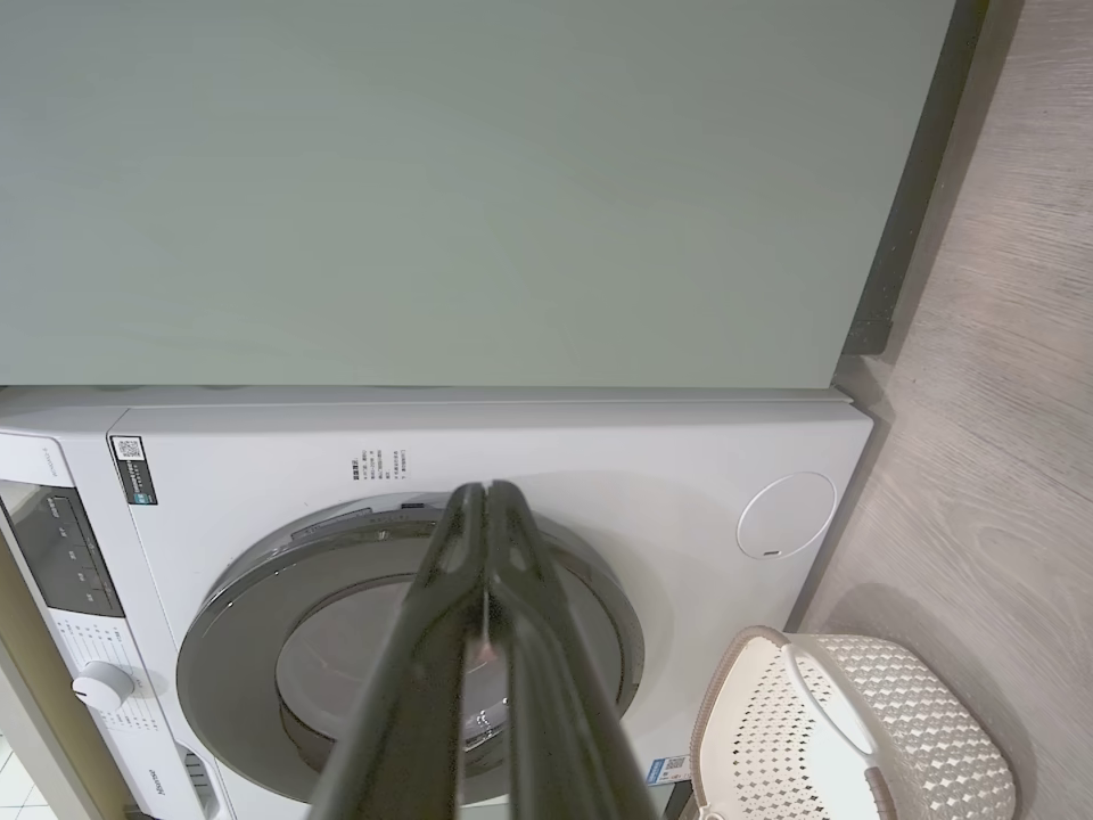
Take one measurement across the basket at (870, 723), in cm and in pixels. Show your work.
Physical span ≈ 28.3 cm
Edge pixels: (697, 723), (977, 723)
Span in pixels = 977 − 697 = 280 px
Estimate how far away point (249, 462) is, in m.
0.490
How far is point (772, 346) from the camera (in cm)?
52.3
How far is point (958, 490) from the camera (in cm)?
51.5
